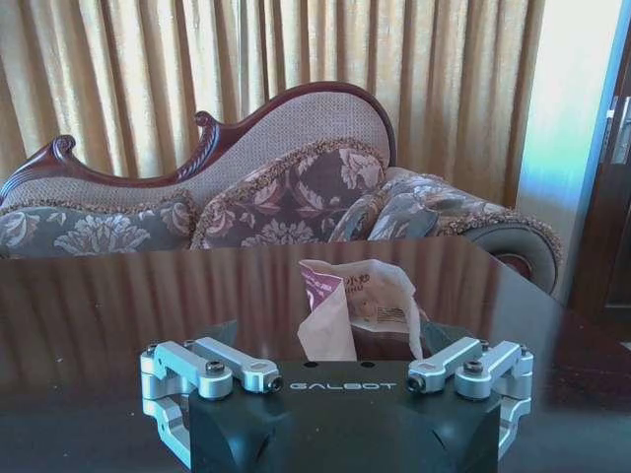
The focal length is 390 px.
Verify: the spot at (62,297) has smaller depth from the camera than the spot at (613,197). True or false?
True

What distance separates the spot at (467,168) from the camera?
Its depth is about 2.36m.

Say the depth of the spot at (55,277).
Around 0.43m.

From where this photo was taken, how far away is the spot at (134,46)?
The spot at (134,46) sits about 1.91m away.

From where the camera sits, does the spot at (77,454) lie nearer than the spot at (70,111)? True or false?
True

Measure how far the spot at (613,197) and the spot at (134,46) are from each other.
Looks like 2.24m.

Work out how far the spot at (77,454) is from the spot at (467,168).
approx 2.47m

